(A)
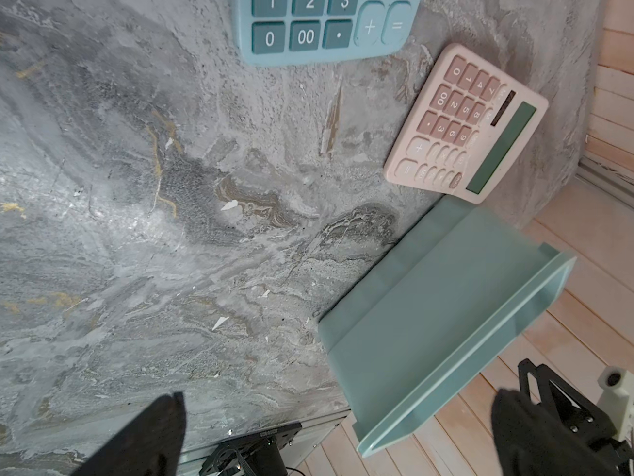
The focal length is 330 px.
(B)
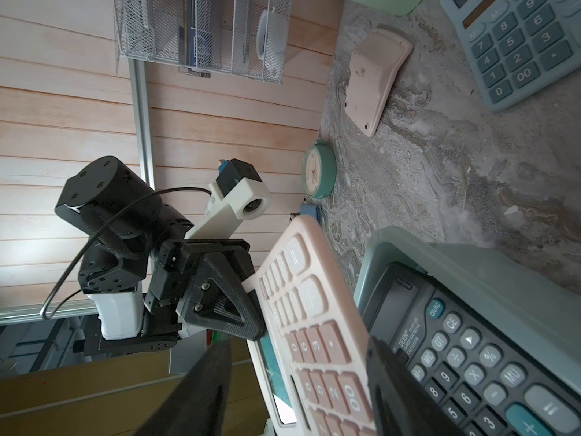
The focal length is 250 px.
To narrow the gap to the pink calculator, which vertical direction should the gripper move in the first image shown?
Up.
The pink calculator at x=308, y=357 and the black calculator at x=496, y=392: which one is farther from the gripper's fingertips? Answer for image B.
The black calculator.
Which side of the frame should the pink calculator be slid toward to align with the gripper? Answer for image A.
Left.
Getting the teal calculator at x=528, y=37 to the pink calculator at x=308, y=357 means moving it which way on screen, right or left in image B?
Left.
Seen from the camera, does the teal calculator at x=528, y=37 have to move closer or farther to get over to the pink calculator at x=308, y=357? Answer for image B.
Closer.
